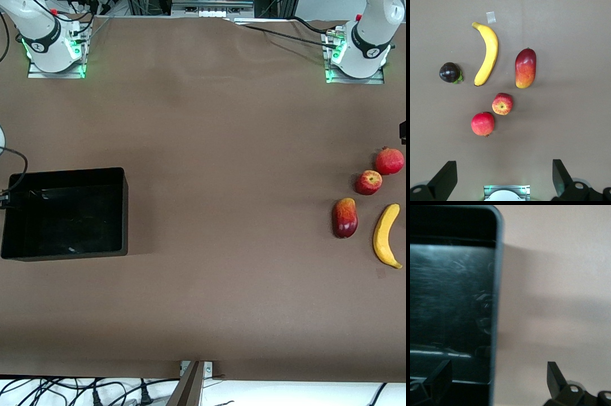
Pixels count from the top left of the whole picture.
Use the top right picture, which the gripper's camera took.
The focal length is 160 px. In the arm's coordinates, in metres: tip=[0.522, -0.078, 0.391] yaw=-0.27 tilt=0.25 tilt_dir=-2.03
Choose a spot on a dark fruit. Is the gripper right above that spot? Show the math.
Dark fruit: at (449, 72)
Spot straight below the gripper: (517, 84)
Error right in the image ≈ -0.206 m
Error up in the image ≈ 0.042 m
Image right, in the arm's axes = (cos(yaw), sin(yaw)) = (cos(-0.27), sin(-0.27)) = (0.964, -0.267)
Image up, in the arm's axes = (-sin(yaw), cos(yaw)) = (0.267, 0.964)
Move = error right × image right + error up × image up = -0.206 × (0.964, -0.267) + 0.042 × (0.267, 0.964) = (-0.187, 0.095) m
Goal = tip + move = (0.522, -0.078) + (-0.187, 0.095) = (0.335, 0.017) m
Length of the move = √((-0.187)² + 0.095²) = 0.210 m
Lined up (within 0.02 m)? 0.210 ≥ 0.02, so no
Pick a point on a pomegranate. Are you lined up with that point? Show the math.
Pomegranate: at (482, 124)
Spot straight below the gripper: (517, 84)
Error right in the image ≈ -0.116 m
Error up in the image ≈ -0.125 m
Image right, in the arm's axes = (cos(yaw), sin(yaw)) = (cos(-0.27), sin(-0.27)) = (0.964, -0.267)
Image up, in the arm's axes = (-sin(yaw), cos(yaw)) = (0.267, 0.964)
Move = error right × image right + error up × image up = -0.116 × (0.964, -0.267) + (-0.125) × (0.267, 0.964) = (-0.145, -0.090) m
Goal = tip + move = (0.522, -0.078) + (-0.145, -0.090) = (0.377, -0.168) m
Length of the move = √((-0.145)² + (-0.090)²) = 0.171 m
Lined up (within 0.02 m)? 0.171 ≥ 0.02, so no
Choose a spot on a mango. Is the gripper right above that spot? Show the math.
Mango: at (525, 68)
Spot straight below the gripper: (517, 84)
Error right in the image ≈ 0.024 m
Error up in the image ≈ 0.051 m
Image right, in the arm's axes = (cos(yaw), sin(yaw)) = (cos(-0.27), sin(-0.27)) = (0.964, -0.267)
Image up, in the arm's axes = (-sin(yaw), cos(yaw)) = (0.267, 0.964)
Move = error right × image right + error up × image up = 0.024 × (0.964, -0.267) + 0.051 × (0.267, 0.964) = (0.037, 0.043) m
Goal = tip + move = (0.522, -0.078) + (0.037, 0.043) = (0.559, -0.035) m
Length of the move = √(0.037² + 0.043²) = 0.057 m
Lined up (within 0.02 m)? 0.057 ≥ 0.02, so no
